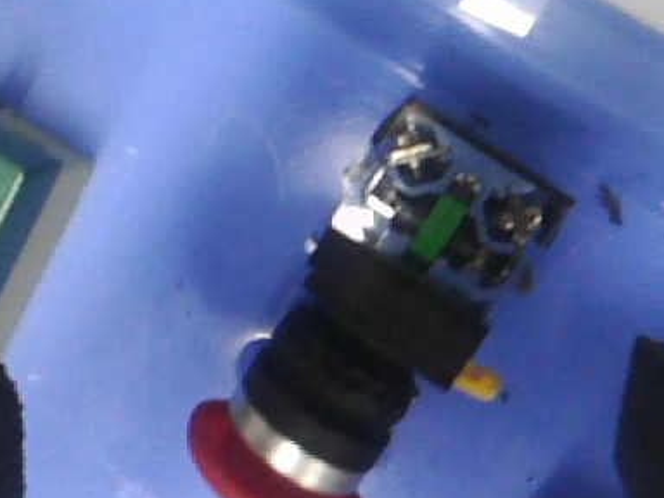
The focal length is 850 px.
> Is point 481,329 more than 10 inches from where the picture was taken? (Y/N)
N
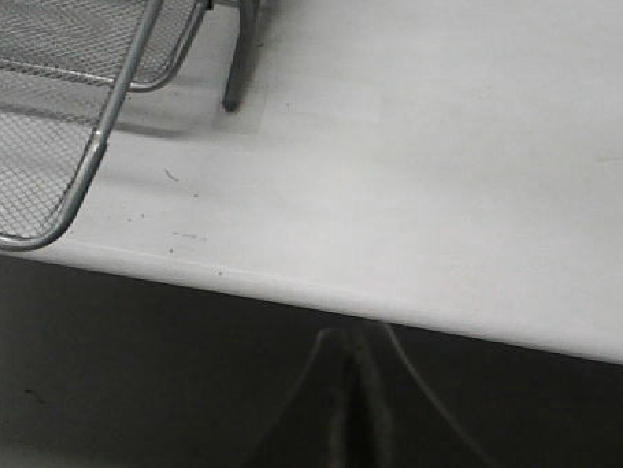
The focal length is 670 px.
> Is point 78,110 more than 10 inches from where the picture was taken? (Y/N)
Y
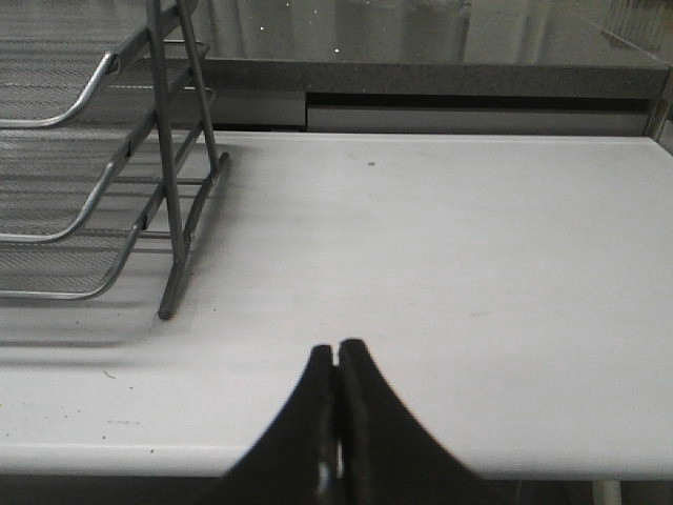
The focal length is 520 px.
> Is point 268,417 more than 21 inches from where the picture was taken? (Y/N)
N
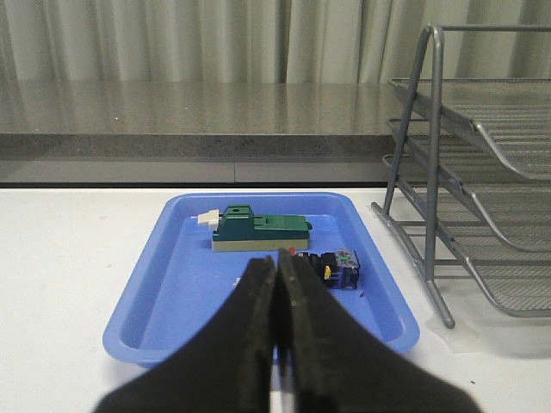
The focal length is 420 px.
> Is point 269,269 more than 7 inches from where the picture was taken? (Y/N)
N
